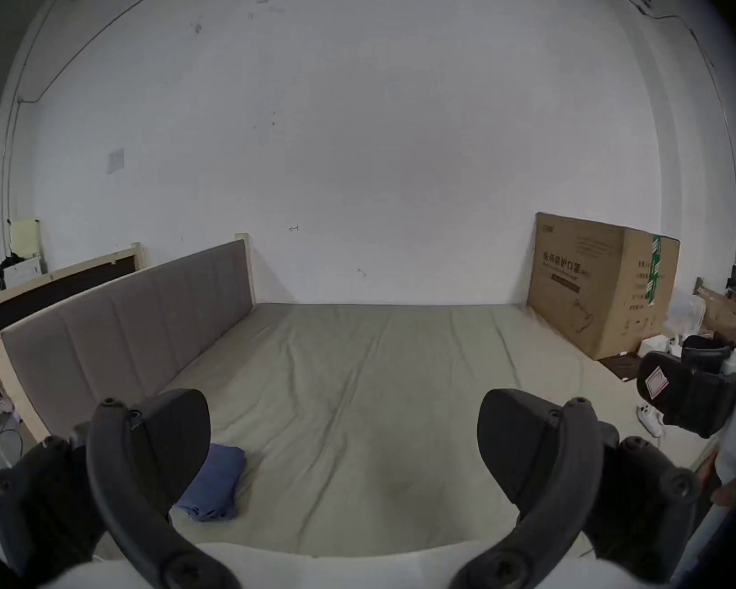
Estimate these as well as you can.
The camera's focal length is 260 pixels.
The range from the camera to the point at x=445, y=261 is 120.8 cm.
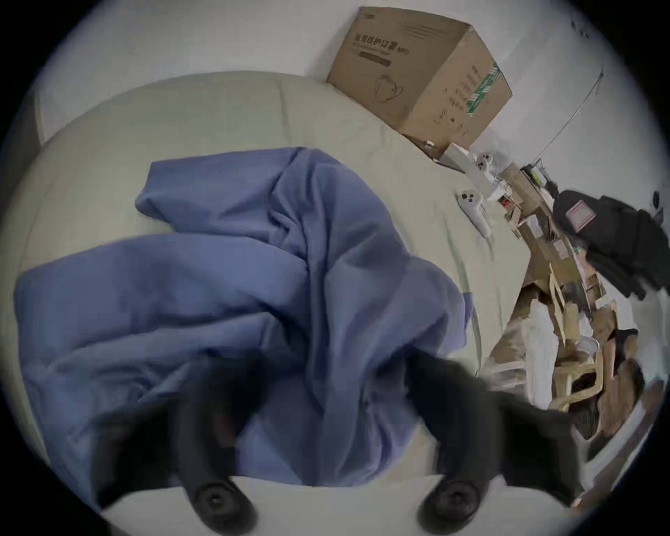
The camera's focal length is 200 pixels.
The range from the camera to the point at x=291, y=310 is 12.7 cm.
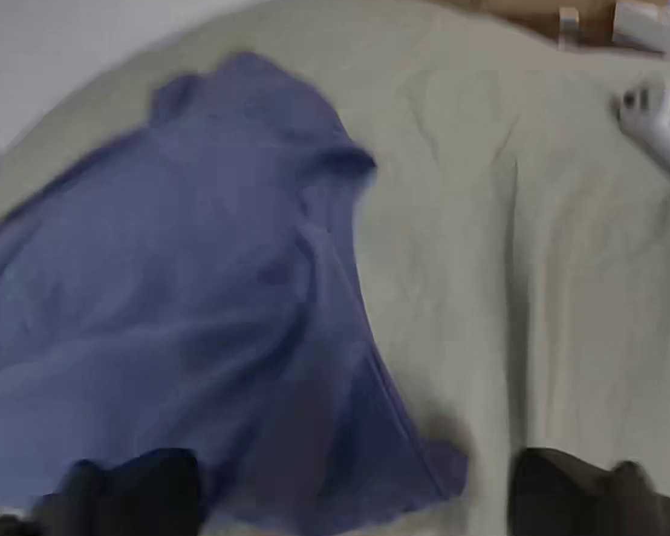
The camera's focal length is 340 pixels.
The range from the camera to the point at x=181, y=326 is 17.1 cm.
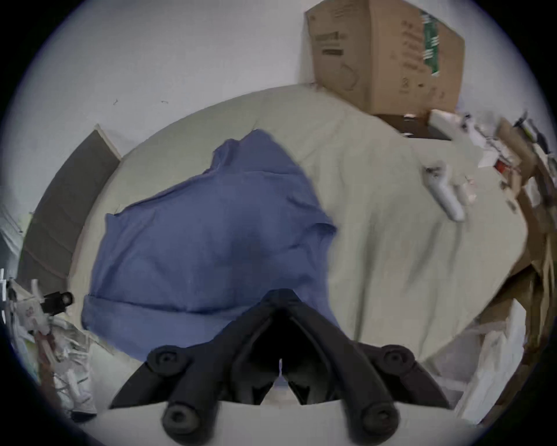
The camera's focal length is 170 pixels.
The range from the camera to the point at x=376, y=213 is 22.7 cm.
